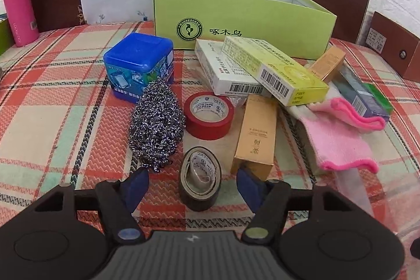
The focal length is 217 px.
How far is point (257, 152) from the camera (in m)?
0.157
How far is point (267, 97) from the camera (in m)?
0.203
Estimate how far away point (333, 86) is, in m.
0.249
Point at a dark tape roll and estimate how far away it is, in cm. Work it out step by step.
Location: (200, 188)
Opposite edges: (178, 177), (221, 180)
Size in the image = sqrt((221 - 178)^2 + (180 - 177)^2) = 43 px
True size ≈ 2.9 cm
Distance = focal length * true size / size in the image = 217 * 2.9 / 43 = 14.6 cm
